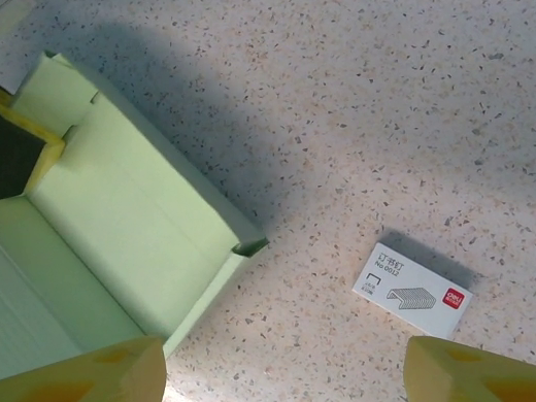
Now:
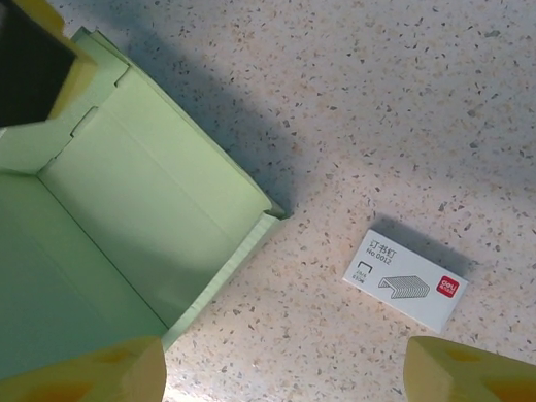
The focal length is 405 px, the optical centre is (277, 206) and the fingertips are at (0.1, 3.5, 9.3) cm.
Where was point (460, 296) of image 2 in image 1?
[465, 308]
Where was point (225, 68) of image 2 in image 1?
[239, 86]
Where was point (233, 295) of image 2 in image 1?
[245, 304]
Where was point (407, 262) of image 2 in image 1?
[414, 274]
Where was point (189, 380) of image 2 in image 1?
[202, 387]
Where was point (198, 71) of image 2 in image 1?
[213, 89]
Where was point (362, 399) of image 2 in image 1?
out of view
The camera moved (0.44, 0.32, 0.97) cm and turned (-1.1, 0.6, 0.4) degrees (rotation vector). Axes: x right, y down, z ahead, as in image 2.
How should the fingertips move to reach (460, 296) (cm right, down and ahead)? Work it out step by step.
Match in image 1: (465, 308)
Lens distortion: small
With the camera's turn undone = (465, 308) rotated by (1.1, -0.6, -0.4) degrees = (460, 298)
Disparity in y = 298 − 296 = 2 px, too small to triangulate
Estimated depth ≈ 19.5 cm
Right of the camera = (x − centre x) × depth / focal length = (460 − 277) × 19.5 / 405 = 8.8 cm
Down from the camera = (y − centre y) × depth / focal length = (296 − 206) × 19.5 / 405 = 4.3 cm
From the fingertips = (right, down, depth) − fingertips = (8.8, 4.3, 19.5) − (0.1, 3.5, 9.3) = (8.7, 0.8, 10.2) cm
Between the fingers? no
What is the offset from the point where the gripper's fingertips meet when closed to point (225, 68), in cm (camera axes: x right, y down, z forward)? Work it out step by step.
Match in image 1: (239, 86)
Lens distortion: small
With the camera's turn undone = (239, 86) rotated by (1.1, -0.6, -0.4) degrees = (234, 78)
Disparity in y = 78 − 68 = 10 px
Pixels from centre = 78 − 206 = -128 px
Depth = (focal length × move down − pixels from centre × move ahead) / disparity = (405 × 0.32 − (-128) × 0.97) / 10 = (129.6 − (-124.16)) / 10 = 253.76 / 10 = 25.4 cm
Right of the camera = (x − centre x) × depth / focal length = (225 − 277) × 25.4 / 405 = -3.3 cm
Down from the camera = (y − centre y) × depth / focal length = (68 − 206) × 25.4 / 405 = -8.7 cm
From the fingertips = (right, down, depth) − fingertips = (-3.3, -8.7, 25.4) − (0.1, 3.5, 9.3) = (-3.4, -12.2, 16.1) cm
Between the fingers? no
